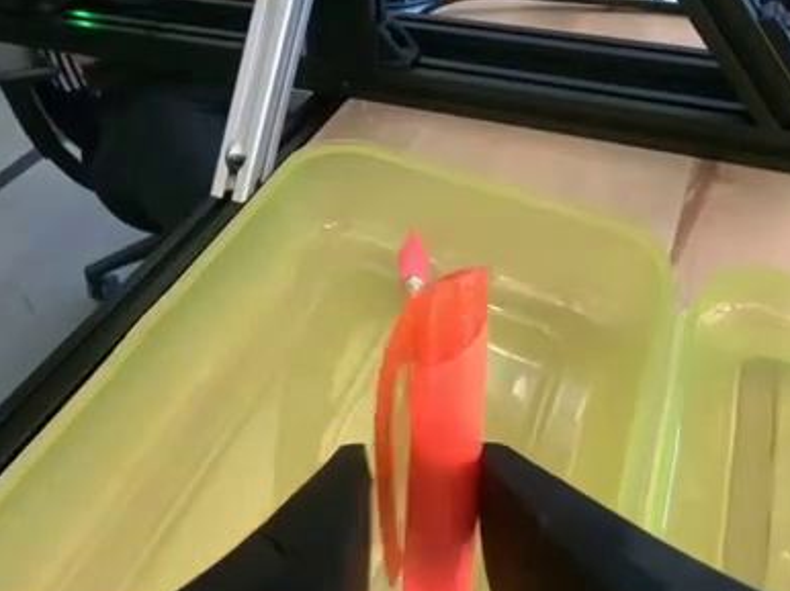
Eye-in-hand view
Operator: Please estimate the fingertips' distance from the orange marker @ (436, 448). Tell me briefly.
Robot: roughly 14 mm
